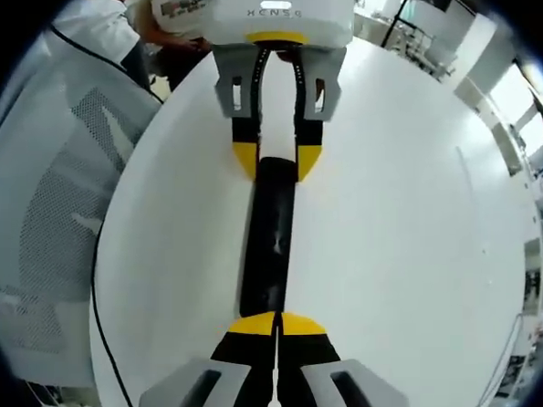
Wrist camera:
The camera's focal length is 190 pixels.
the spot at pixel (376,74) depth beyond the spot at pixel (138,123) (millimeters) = 96
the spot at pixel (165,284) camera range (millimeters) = 154
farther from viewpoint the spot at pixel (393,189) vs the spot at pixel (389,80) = spot at pixel (389,80)
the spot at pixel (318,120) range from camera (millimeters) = 136
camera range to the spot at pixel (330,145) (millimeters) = 220
